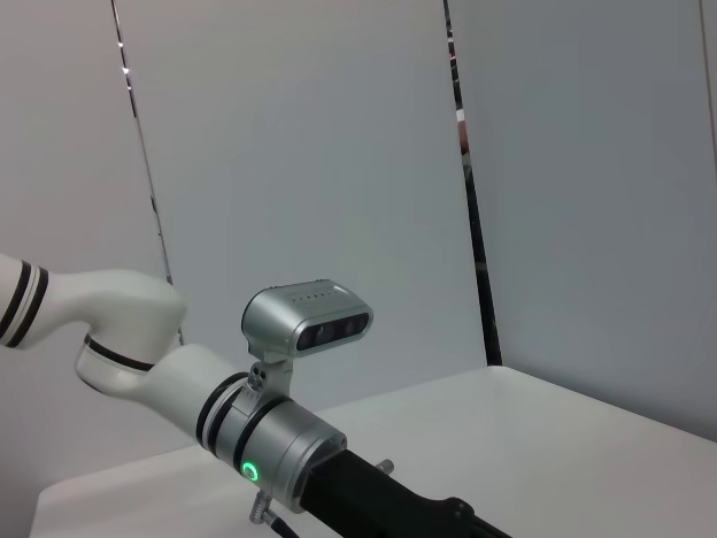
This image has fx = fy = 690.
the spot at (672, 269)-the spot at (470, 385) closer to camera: the spot at (672, 269)
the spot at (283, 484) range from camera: 17.0 inches
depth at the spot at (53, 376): 30.5 inches
